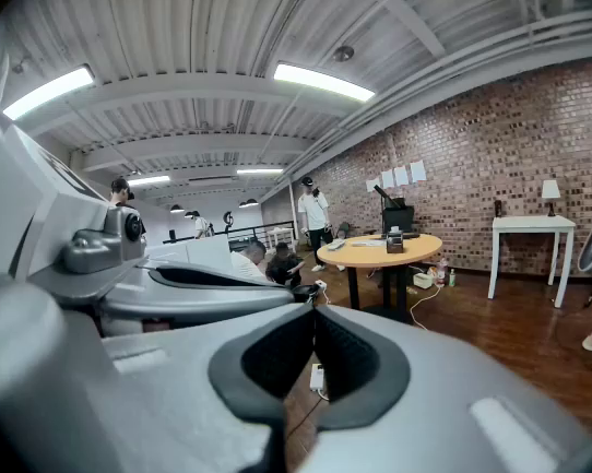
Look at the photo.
The spot at pixel (234, 133) and the spot at pixel (291, 176) differ in depth, and the closer of them is the spot at pixel (234, 133).
In terms of distance to the camera, between the spot at pixel (191, 114) and the spot at pixel (259, 99) the larger belongs to the spot at pixel (191, 114).
The depth at the spot at pixel (192, 174) is 14.7 feet.
Measured from the camera, the closer of the spot at pixel (307, 137) and the spot at pixel (407, 208) is the spot at pixel (407, 208).
From the spot at pixel (407, 208) to the spot at pixel (192, 174) it is 18.3 feet.
In the real scene, the spot at pixel (291, 176) and the spot at pixel (307, 137) are separated by 6.6 feet, point to point.
The 3D distance between the spot at pixel (234, 133) and the spot at pixel (259, 99) comes to 5.0 feet.
